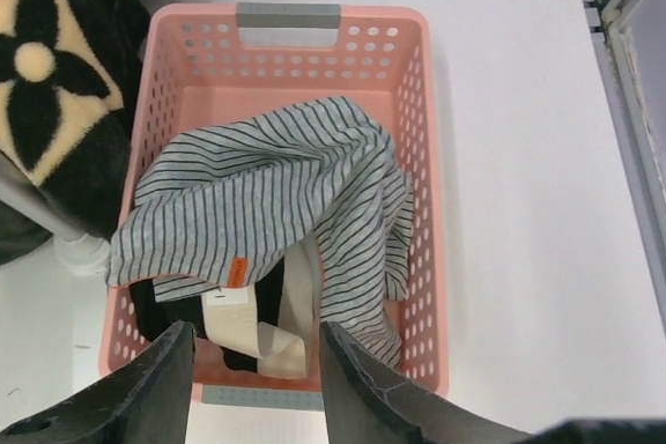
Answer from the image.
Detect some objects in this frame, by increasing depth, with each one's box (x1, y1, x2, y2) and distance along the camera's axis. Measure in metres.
striped cloth: [108, 97, 413, 367], 0.296 m
black cloth: [128, 259, 284, 372], 0.337 m
pink plastic basket: [99, 3, 449, 399], 0.437 m

